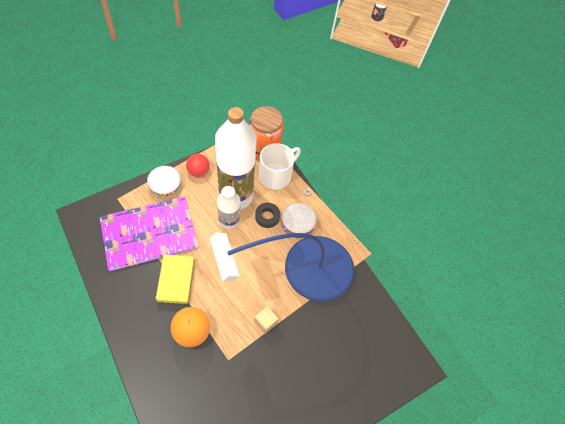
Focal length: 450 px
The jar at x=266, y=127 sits one thousand one hundred two millimetres from the camera.
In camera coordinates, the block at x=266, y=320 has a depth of nine hundred sixty-five millimetres.
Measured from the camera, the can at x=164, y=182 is one thousand one hundred thirteen millimetres away.
